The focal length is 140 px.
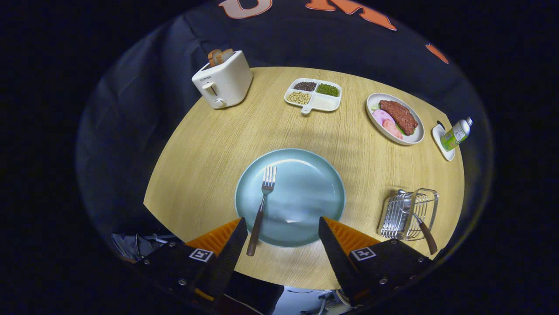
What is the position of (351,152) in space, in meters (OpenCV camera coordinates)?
(0.153, -0.028, 0.293)

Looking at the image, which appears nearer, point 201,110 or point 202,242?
point 202,242

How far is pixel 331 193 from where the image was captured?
0.26m

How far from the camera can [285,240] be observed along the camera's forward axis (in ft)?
0.74

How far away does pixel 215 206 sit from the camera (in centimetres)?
27.1

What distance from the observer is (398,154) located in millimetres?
272

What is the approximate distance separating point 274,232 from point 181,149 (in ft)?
1.21

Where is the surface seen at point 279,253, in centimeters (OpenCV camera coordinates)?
(-0.7, 20.0, 22.4)

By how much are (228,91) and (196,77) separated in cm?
11.2

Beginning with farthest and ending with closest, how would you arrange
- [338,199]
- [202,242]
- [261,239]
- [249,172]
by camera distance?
[249,172] → [338,199] → [261,239] → [202,242]

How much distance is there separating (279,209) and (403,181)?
29.3 centimetres

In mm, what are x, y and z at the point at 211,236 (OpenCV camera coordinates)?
(-63, 73, 98)

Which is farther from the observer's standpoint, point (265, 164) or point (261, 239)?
point (265, 164)

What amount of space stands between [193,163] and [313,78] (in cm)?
50.7

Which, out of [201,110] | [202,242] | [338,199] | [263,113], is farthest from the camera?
[201,110]

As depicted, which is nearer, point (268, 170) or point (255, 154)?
point (268, 170)

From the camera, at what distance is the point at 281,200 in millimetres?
266

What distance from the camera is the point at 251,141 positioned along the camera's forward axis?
0.34m

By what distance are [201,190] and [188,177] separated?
0.06m

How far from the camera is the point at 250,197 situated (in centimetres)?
27.1

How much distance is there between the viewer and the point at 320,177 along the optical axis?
0.27 meters

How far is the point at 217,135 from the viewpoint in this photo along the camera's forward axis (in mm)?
362

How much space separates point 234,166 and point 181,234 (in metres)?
0.25
